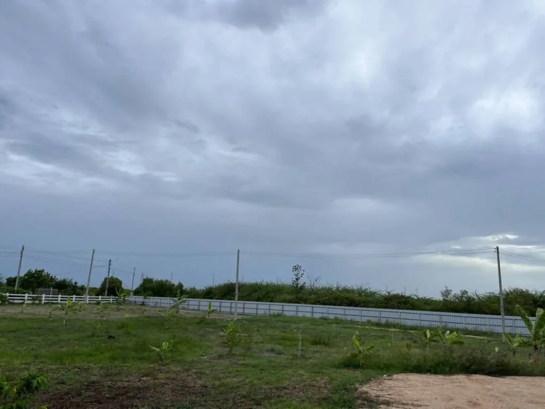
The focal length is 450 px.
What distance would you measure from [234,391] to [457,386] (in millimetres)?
4837

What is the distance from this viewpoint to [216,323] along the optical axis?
1012 inches

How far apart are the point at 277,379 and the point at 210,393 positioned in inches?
80.7

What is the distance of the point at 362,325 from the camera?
3153 centimetres

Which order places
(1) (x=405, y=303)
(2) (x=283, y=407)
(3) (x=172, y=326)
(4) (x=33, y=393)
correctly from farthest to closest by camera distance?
(1) (x=405, y=303)
(3) (x=172, y=326)
(2) (x=283, y=407)
(4) (x=33, y=393)

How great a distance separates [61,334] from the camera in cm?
1717

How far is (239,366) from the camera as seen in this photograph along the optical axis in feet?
39.6

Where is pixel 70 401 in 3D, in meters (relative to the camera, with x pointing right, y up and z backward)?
(-3.59, -3.51, -7.96)

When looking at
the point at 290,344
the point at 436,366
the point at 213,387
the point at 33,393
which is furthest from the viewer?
the point at 290,344

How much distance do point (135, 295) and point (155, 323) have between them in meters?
36.8

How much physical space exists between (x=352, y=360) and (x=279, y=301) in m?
39.5

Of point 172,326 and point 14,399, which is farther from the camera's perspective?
point 172,326

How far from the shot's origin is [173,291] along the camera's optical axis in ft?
201

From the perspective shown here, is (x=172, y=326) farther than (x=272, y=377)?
Yes

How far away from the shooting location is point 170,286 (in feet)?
203

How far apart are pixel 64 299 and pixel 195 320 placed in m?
22.9

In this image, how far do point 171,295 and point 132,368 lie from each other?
5064cm

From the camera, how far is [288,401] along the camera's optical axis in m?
8.13

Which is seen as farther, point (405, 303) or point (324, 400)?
point (405, 303)

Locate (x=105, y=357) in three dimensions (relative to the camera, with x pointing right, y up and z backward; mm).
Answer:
(-4685, -4296, -12562)

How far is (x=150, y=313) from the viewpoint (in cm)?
3406

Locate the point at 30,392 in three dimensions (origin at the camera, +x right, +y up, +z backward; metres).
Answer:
(-2.39, -1.85, -4.41)

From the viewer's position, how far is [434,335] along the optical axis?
634 inches
